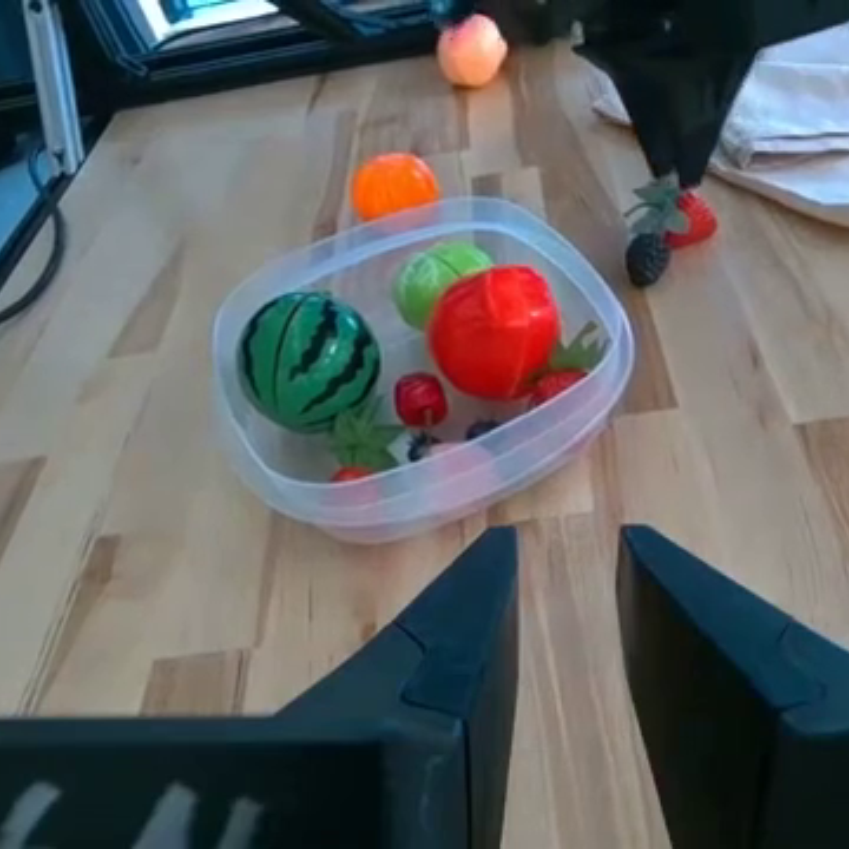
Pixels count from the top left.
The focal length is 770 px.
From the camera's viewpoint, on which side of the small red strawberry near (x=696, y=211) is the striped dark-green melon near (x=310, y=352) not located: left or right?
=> right
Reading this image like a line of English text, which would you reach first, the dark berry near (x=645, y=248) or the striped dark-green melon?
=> the striped dark-green melon
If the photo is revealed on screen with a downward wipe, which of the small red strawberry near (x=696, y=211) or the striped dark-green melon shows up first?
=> the small red strawberry
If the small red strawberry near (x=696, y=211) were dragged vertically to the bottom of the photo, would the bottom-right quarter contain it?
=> yes
